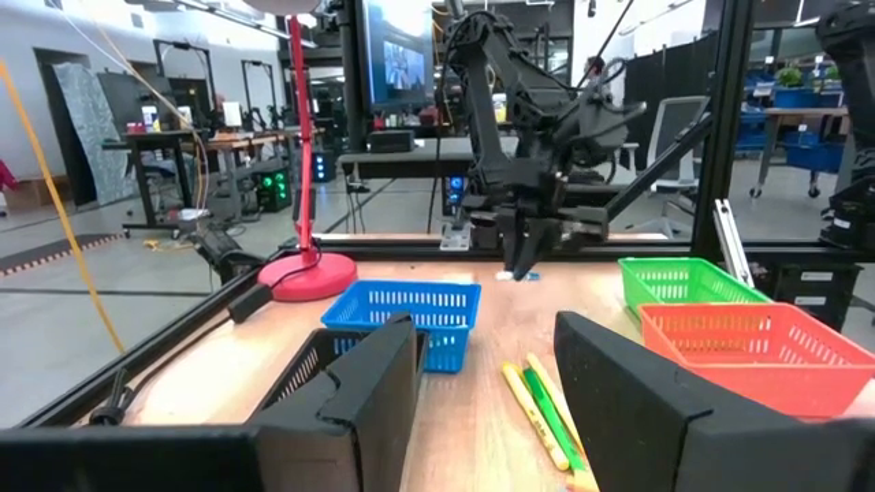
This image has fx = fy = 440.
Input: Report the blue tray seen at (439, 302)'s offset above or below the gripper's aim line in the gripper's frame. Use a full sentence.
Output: The TCP, moving up or down in the gripper's own frame to center on the blue tray seen at (439, 302), needs to go 18.2 centimeters down.
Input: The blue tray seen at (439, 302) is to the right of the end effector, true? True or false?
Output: false
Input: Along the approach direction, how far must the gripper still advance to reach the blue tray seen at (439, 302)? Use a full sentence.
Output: Ignoring sideways offset, the blue tray seen at (439, 302) is ahead of the fingertips along the gripper's pointing direction by 37.5 centimeters.
